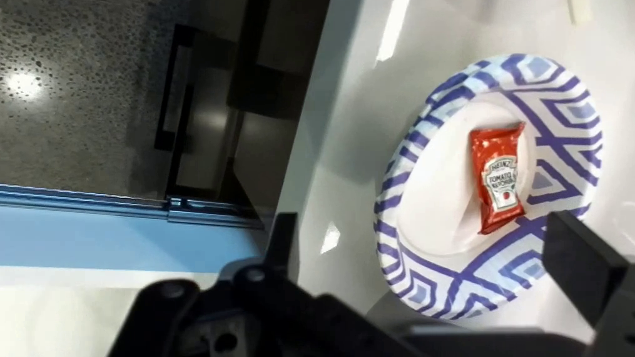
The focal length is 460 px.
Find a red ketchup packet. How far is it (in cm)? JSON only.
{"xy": [492, 142], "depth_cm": 26.5}
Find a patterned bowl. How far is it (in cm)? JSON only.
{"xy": [453, 286], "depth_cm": 26.7}
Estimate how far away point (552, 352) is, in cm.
9.0
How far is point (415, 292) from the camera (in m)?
0.242
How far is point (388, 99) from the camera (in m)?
0.241
